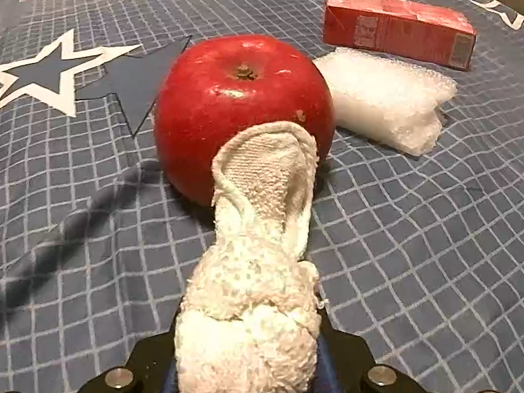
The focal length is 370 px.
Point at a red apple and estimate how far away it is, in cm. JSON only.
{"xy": [237, 97], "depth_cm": 13.0}
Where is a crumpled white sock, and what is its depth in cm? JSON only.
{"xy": [255, 291], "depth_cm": 9.1}
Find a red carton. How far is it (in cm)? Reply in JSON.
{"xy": [397, 28], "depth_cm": 24.5}
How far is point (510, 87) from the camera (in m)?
0.243
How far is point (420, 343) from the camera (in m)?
0.121
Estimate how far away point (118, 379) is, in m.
0.073
